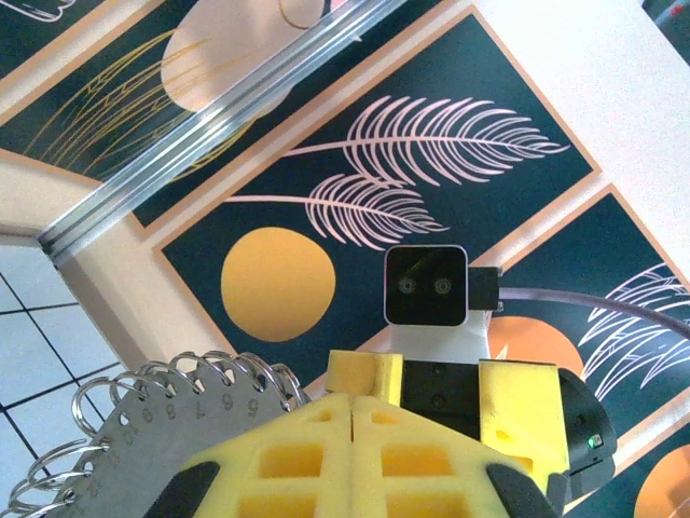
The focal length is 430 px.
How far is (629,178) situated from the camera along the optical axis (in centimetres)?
64.4

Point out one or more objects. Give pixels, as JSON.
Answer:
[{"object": "silvery wire-loop keyring", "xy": [162, 426]}]

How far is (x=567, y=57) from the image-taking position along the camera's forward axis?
0.647 m

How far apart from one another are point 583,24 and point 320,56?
40.6cm

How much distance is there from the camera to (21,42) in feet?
1.184

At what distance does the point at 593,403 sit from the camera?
24.2 cm

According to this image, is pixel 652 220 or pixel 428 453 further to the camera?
pixel 652 220

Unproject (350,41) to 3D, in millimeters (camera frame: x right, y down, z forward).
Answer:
(12, -341, 658)

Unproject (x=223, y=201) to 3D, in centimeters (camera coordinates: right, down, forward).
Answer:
(-18.7, -9.4, 66.8)

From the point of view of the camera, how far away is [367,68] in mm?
660

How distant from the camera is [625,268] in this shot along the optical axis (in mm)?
645

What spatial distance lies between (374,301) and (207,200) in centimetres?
30.6

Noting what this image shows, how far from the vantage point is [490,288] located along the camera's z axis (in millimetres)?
215

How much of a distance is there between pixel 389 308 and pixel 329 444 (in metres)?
0.151

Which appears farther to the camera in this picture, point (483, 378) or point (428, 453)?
point (483, 378)

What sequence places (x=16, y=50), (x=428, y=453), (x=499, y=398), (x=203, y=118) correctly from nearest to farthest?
(x=428, y=453) → (x=499, y=398) → (x=16, y=50) → (x=203, y=118)

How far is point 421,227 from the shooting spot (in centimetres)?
65.8

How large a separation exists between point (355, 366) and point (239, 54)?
1.809 feet
